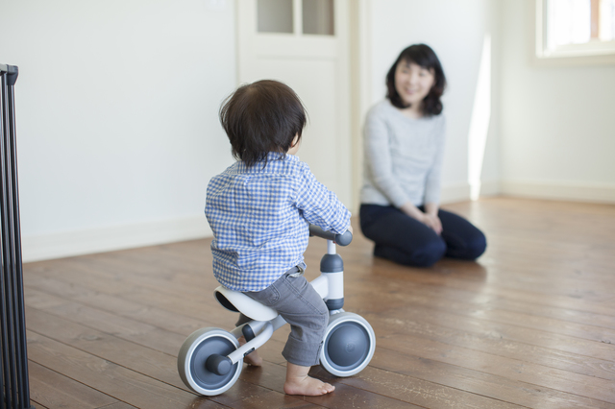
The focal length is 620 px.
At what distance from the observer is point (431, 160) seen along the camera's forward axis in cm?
267

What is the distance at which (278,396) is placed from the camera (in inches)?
50.3

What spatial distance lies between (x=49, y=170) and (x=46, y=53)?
51 centimetres

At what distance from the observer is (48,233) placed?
2758mm

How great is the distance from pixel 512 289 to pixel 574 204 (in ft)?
7.35

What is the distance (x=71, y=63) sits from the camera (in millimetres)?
2756

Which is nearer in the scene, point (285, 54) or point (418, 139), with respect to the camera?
point (418, 139)

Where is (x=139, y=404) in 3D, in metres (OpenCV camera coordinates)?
(-0.34, 0.41, 1.25)

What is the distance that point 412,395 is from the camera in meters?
1.26

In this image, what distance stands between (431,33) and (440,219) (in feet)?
6.31

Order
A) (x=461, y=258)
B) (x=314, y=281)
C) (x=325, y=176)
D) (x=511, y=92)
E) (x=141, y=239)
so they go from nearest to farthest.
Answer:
(x=314, y=281), (x=461, y=258), (x=141, y=239), (x=325, y=176), (x=511, y=92)

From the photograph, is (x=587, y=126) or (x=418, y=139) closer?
(x=418, y=139)

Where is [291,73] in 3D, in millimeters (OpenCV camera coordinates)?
(-91, -755, 3543)

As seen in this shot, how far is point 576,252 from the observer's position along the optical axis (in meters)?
2.62

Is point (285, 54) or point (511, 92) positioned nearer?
point (285, 54)

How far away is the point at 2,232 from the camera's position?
1040 millimetres

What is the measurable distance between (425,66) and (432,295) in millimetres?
955

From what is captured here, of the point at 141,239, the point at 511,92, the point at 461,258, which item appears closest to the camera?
the point at 461,258

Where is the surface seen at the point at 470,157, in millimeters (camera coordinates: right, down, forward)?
(1181, -338, 4461)

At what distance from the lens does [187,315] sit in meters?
1.86

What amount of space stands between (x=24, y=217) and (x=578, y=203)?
10.9 ft

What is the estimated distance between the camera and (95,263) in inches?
104

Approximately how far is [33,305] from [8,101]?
1.15 metres
